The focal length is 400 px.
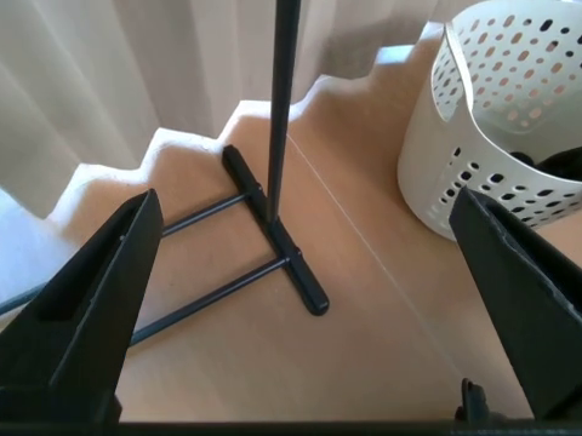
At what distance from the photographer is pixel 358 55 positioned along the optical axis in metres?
0.90

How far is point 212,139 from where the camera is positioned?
0.89 metres

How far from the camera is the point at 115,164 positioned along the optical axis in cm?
78.2

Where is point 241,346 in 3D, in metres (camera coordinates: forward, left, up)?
(0.707, 0.088, -0.232)

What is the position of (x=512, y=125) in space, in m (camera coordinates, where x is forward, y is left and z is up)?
(0.897, -0.499, 0.210)

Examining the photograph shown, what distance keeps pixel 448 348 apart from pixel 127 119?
2.393 feet

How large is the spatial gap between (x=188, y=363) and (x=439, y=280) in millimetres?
505

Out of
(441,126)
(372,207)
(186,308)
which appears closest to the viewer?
(441,126)

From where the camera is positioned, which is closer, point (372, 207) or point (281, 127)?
point (281, 127)

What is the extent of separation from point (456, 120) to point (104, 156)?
629 mm

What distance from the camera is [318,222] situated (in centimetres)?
82.7

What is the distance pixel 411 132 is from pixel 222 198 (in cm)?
39.8

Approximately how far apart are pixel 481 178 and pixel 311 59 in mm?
439

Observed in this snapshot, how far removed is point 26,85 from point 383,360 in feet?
2.44

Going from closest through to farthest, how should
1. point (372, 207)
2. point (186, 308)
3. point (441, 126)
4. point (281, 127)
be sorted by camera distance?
1. point (281, 127)
2. point (441, 126)
3. point (186, 308)
4. point (372, 207)

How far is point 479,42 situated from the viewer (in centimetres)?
75.6

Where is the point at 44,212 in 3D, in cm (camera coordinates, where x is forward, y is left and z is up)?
(73.0, 46.6, 1.0)

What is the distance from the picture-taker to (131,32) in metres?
0.63

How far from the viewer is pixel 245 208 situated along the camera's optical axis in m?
0.82

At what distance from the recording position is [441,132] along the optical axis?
608 mm

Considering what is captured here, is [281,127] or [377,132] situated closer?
[281,127]

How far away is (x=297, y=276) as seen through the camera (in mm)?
744

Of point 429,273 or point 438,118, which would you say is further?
point 429,273
